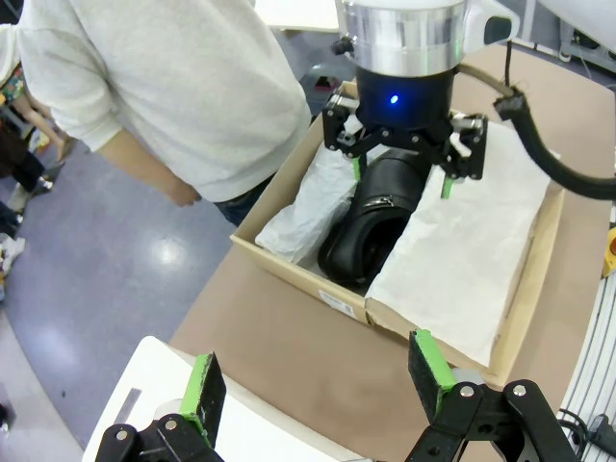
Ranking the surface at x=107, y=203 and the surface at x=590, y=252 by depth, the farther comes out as the surface at x=107, y=203.
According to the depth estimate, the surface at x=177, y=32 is 42.8 cm from the camera.
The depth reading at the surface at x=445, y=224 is 43.1 cm.
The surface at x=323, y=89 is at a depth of 141.9 cm.
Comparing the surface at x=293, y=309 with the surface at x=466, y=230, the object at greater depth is the surface at x=293, y=309.
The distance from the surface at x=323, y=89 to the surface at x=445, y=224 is 117.3 cm.
